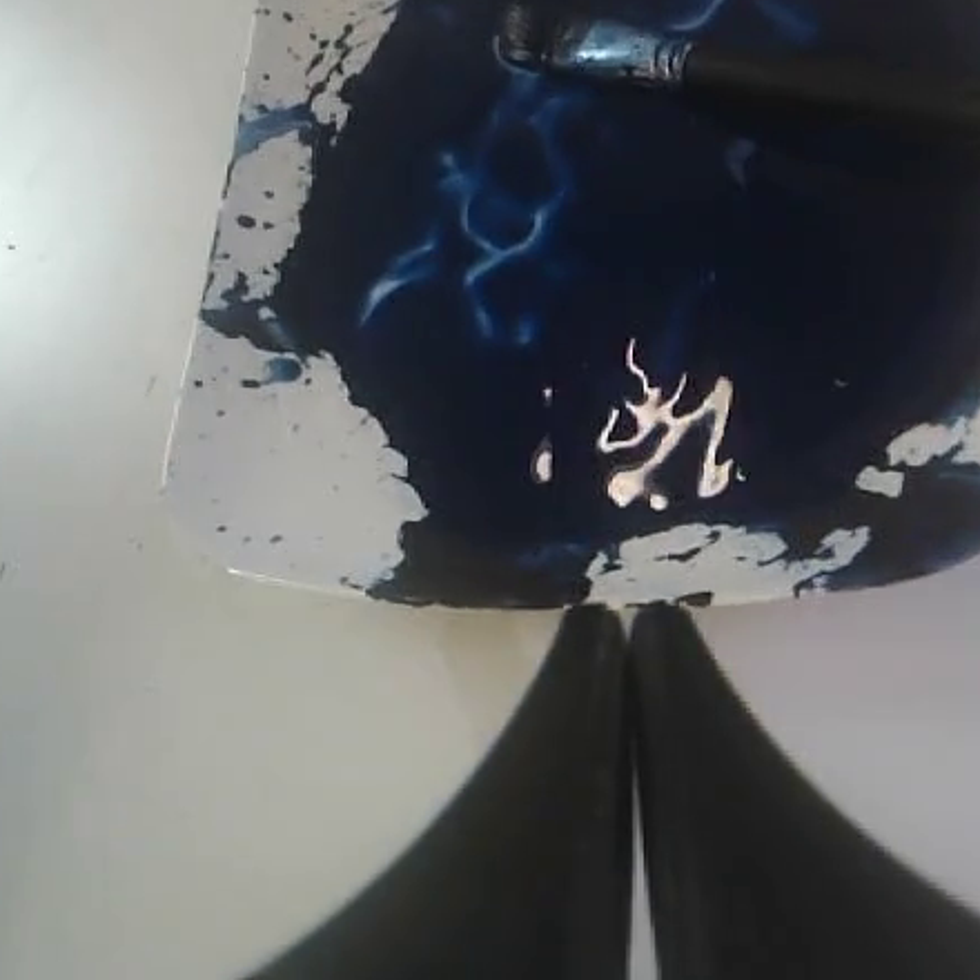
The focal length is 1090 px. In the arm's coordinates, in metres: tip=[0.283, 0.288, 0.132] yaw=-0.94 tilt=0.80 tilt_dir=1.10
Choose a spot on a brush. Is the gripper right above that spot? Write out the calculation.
Brush: at (900, 108)
Spot straight below the gripper: (857, 747)
Offset right in the picture ≈ 0.022 m
Offset up in the picture ≈ 0.144 m
Picture right, in the arm's axes = (cos(yaw), sin(yaw)) = (cos(-0.94), sin(-0.94)) = (0.590, -0.808)
Picture up, in the arm's axes = (-sin(yaw), cos(yaw)) = (0.808, 0.590)
Move = offset right × picture right + offset up × picture up = 0.022 × (0.590, -0.808) + 0.144 × (0.808, 0.590) = (0.129, 0.067) m
New position = tip + move = (0.283, 0.288) + (0.129, 0.067) = (0.412, 0.355) m
Length of the move = √(0.129² + 0.067²) = 0.145 m
Lined up (within 0.02 m)? 0.145 ≥ 0.02, so no
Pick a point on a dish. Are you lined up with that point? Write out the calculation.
Dish: at (250, 471)
Spot straight below the gripper: (857, 747)
Offset right in the picture ≈ -0.167 m
Offset up in the picture ≈ 0.075 m
Picture right, in the arm's axes = (cos(yaw), sin(yaw)) = (cos(-0.94), sin(-0.94)) = (0.590, -0.808)
Picture up, in the arm's axes = (-sin(yaw), cos(yaw)) = (0.808, 0.590)
Move = offset right × picture right + offset up × picture up = -0.167 × (0.590, -0.808) + 0.075 × (0.808, 0.590) = (-0.038, 0.179) m
New position = tip + move = (0.283, 0.288) + (-0.038, 0.179) = (0.245, 0.467) m
Length of the move = √((-0.038)² + 0.179²) = 0.183 m
Lined up (within 0.02 m)? 0.183 ≥ 0.02, so no
